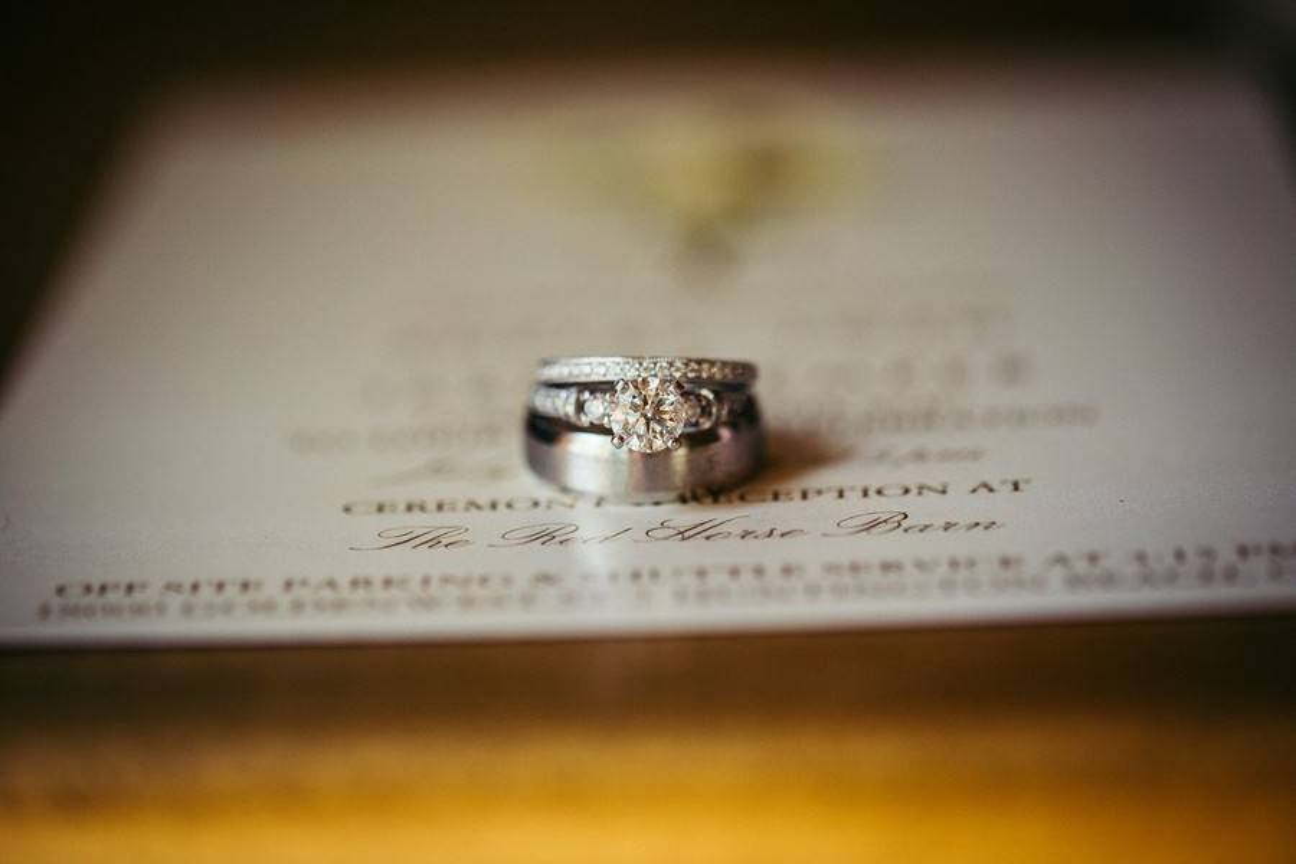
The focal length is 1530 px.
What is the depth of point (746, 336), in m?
0.176
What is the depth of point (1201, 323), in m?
0.167
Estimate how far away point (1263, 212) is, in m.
0.183
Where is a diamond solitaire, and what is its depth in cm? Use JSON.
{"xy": [647, 414], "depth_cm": 13.9}
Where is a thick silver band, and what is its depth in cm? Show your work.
Location: (644, 470)
Edges: (529, 461), (759, 455)
Apparent size = √((759 − 529)² + (461 − 455)²) = 230 px
True size ≈ 2.1 cm
Depth = focal length × true size / apparent size = 1530 × 2.1 / 230 = 14.0 cm
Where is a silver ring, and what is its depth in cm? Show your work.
Location: (642, 424)
Edges: (527, 424), (758, 424)
Apparent size = 758 − 527 = 231 px
True size ≈ 2.1 cm
Depth = focal length × true size / apparent size = 1530 × 2.1 / 231 = 13.9 cm
